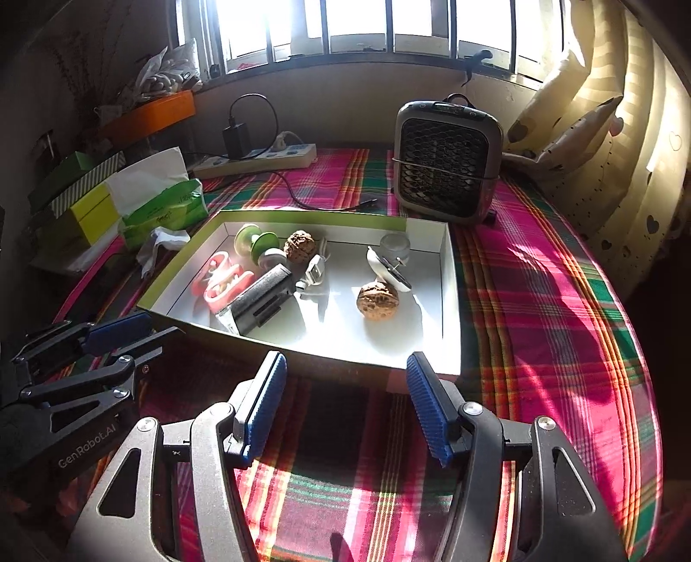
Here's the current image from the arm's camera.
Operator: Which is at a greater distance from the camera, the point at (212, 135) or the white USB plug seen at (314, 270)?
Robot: the point at (212, 135)
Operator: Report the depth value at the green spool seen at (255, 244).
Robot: approximately 22.2 centimetres
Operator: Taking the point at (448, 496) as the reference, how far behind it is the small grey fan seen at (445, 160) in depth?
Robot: approximately 12.8 centimetres
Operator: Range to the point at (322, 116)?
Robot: approximately 51.2 centimetres
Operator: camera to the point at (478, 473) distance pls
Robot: approximately 4.6 centimetres
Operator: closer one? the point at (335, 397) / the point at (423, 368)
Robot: the point at (423, 368)
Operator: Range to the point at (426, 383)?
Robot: approximately 8.8 centimetres
